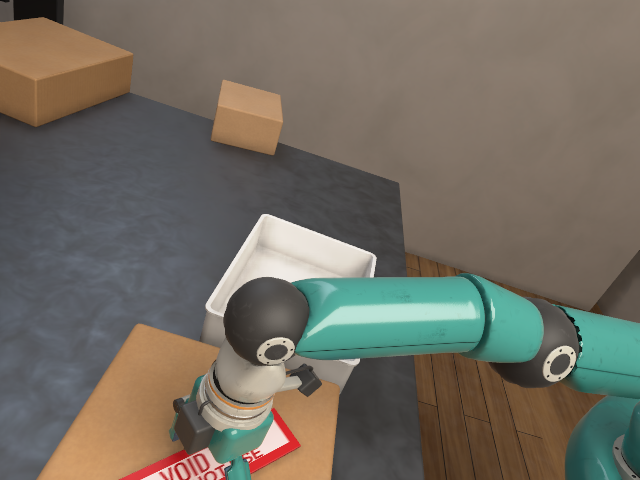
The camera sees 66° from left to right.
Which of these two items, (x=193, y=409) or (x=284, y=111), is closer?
(x=193, y=409)

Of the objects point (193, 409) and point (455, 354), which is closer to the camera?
point (193, 409)

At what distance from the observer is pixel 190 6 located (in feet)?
7.25

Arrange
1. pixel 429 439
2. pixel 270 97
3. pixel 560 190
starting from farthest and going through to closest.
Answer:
pixel 560 190
pixel 429 439
pixel 270 97

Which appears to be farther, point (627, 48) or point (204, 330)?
point (627, 48)

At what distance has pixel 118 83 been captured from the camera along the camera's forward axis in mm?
1524

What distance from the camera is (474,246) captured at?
8.897 ft

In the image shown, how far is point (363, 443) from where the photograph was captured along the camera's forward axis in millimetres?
788

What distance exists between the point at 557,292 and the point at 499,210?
658 mm

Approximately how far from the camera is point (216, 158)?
142.2cm

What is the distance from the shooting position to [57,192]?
1070mm

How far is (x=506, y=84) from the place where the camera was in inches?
88.60

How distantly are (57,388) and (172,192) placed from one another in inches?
23.66

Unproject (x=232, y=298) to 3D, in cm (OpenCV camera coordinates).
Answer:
(-7.1, 4.7, 40.0)

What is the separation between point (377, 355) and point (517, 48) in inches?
84.33

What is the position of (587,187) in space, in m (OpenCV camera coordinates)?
(1.339, -0.263, 2.469)

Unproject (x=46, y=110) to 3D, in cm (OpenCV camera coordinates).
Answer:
(-70.1, -33.2, 126.5)

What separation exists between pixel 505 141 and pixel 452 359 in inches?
42.32

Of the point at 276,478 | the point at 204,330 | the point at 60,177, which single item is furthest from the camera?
the point at 60,177

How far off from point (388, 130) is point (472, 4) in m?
0.65

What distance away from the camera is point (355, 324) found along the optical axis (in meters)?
0.40

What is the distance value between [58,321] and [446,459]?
140.0cm

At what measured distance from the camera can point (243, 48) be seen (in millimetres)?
2283
